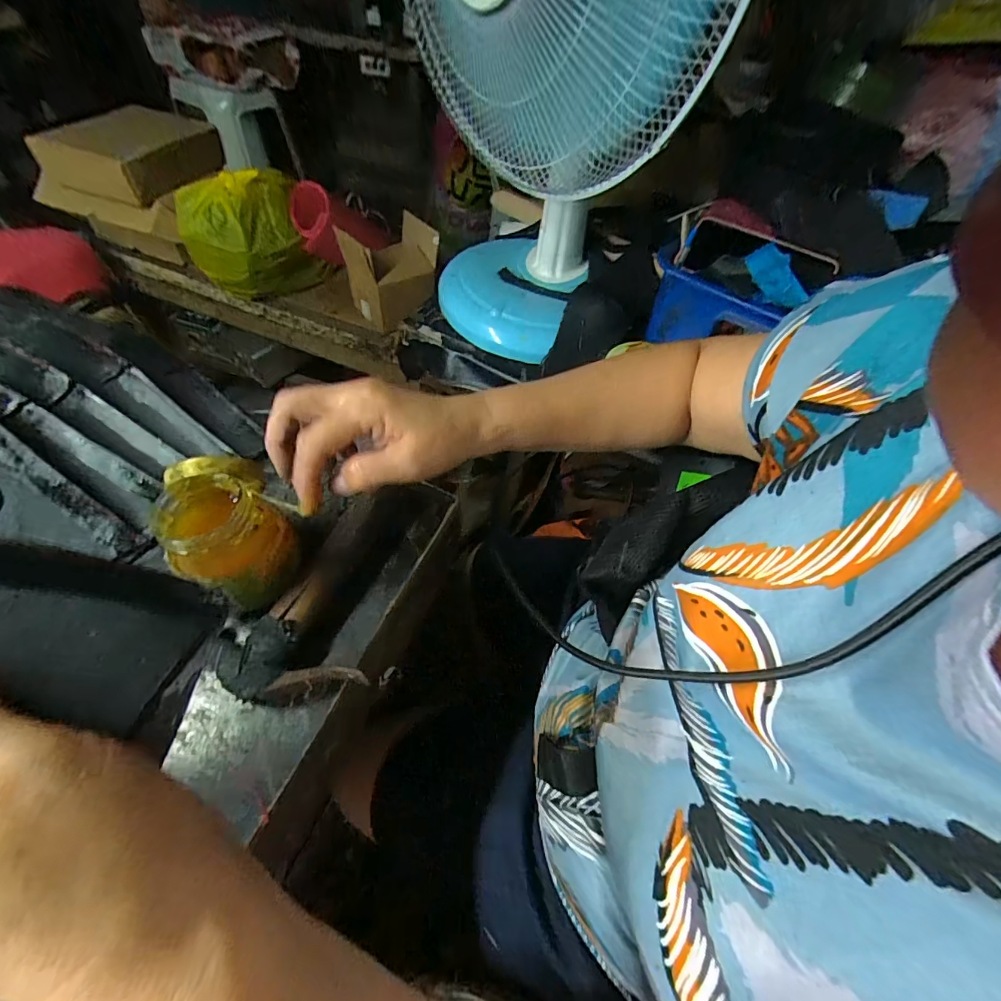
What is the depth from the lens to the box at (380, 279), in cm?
94.0
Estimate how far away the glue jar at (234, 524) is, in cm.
28.8
